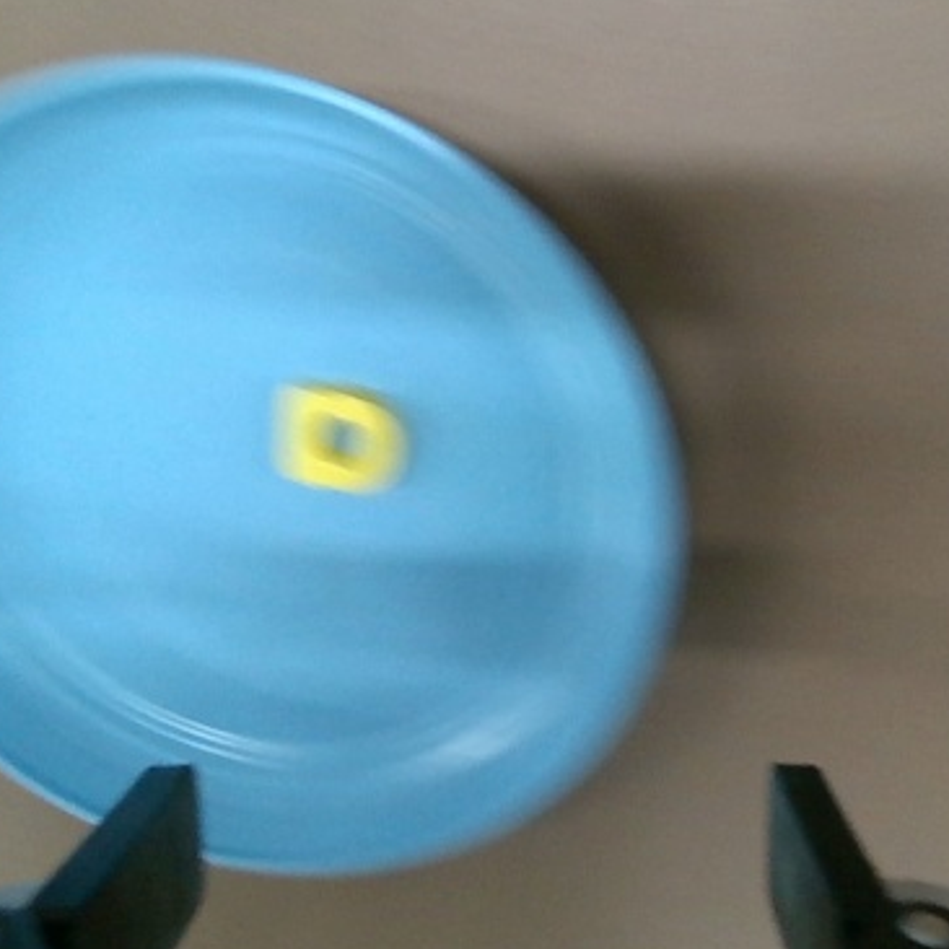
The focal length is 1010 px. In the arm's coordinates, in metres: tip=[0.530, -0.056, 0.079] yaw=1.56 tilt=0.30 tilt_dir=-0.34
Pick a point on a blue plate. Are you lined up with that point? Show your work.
Blue plate: pixel (24, 556)
Spot straight below the gripper: (539, 550)
Offset right in the picture ≈ -0.131 m
Offset up in the picture ≈ -0.007 m
Picture right, in the arm's axes = (cos(yaw), sin(yaw)) = (cos(1.56), sin(1.56)) = (0.011, 1.000)
Picture up, in the arm's axes = (-sin(yaw), cos(yaw)) = (-1.000, 0.011)
Move = offset right × picture right + offset up × picture up = -0.131 × (0.011, 1.000) + (-0.007) × (-1.000, 0.011) = (0.006, -0.131) m
Target = tip + move = (0.530, -0.056) + (0.006, -0.131) = (0.536, -0.187) m
Length of the move = √(0.006² + (-0.131)²) = 0.131 m
Lined up (within 0.02 m)? 0.131 ≥ 0.02, so no
